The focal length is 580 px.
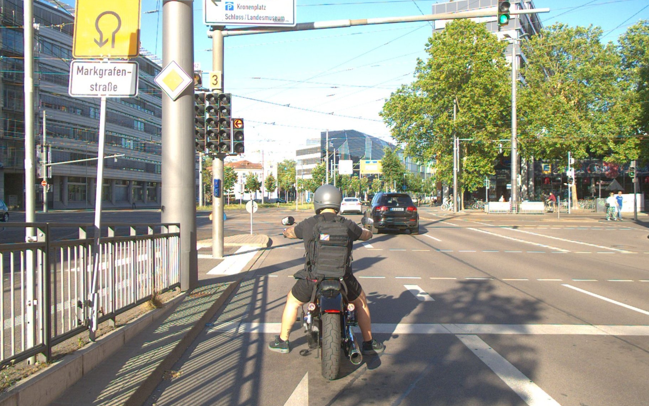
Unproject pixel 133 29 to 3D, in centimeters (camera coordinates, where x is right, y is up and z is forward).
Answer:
(-174, 150, 522)

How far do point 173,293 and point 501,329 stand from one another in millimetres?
4476

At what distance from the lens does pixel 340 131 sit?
36.2 meters

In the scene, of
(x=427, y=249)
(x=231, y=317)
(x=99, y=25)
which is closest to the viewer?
(x=99, y=25)

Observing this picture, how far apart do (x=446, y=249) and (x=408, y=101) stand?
4816cm

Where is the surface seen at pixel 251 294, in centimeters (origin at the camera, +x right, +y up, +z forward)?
(-113, -135, 892)

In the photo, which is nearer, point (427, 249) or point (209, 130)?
point (209, 130)

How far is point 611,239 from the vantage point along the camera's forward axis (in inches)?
858

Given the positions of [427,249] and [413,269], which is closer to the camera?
[413,269]

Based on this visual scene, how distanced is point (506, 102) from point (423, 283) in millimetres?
53828

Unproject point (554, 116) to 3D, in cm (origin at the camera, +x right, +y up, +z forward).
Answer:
(2553, 919, 6403)

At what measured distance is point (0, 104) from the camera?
66.0 meters

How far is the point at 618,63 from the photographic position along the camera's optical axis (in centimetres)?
6329

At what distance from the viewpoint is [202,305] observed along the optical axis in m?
7.36

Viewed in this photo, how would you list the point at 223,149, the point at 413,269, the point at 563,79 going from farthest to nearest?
the point at 563,79, the point at 223,149, the point at 413,269

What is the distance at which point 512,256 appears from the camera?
15582 mm

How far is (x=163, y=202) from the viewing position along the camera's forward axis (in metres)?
64.3

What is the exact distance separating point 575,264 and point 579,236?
33.5ft

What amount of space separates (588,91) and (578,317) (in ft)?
193

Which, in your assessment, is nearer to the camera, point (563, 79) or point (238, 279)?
point (238, 279)

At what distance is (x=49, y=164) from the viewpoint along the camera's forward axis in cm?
6936

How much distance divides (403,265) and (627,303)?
5085 millimetres

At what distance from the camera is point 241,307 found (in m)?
7.93
